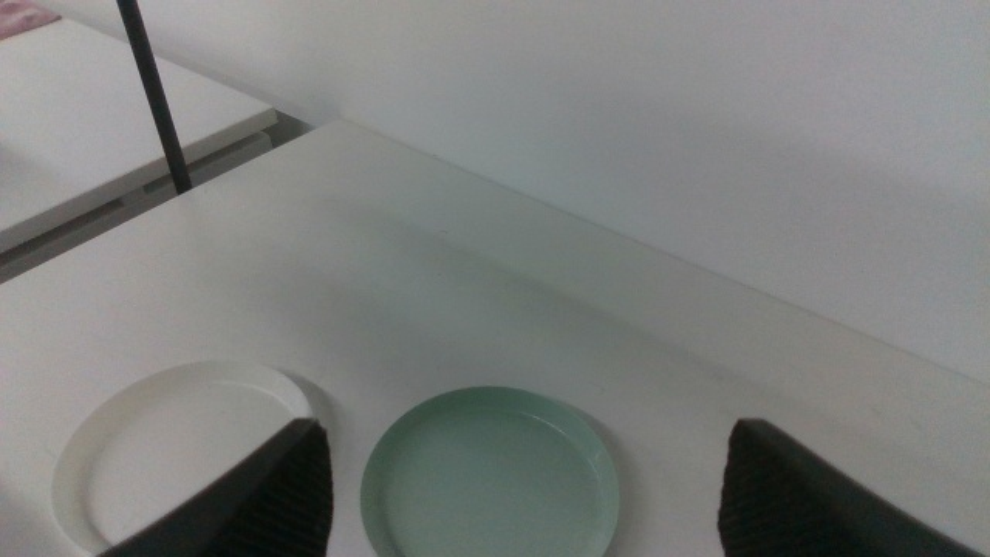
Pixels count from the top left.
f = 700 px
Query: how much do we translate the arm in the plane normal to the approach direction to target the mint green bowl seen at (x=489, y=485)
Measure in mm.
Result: 12 mm left, then 256 mm down
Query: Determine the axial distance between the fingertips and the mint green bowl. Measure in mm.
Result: roughly 337 mm
